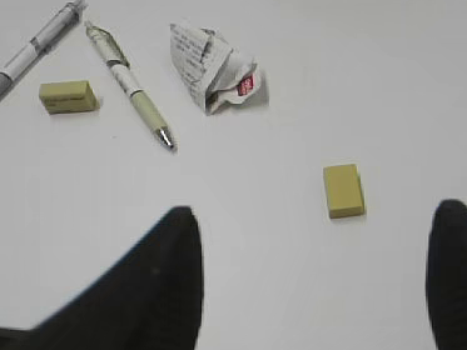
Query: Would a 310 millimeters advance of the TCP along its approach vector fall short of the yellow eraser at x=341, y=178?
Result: no
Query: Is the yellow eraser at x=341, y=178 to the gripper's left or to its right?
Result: right
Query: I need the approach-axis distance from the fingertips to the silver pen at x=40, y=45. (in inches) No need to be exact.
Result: roughly 14 inches
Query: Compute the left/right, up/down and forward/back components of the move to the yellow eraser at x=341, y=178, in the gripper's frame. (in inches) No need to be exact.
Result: 1 inch to the right, then 5 inches down, then 9 inches forward
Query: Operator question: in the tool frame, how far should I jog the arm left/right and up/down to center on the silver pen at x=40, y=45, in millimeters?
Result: 202 millimeters to the left, then 66 millimeters down
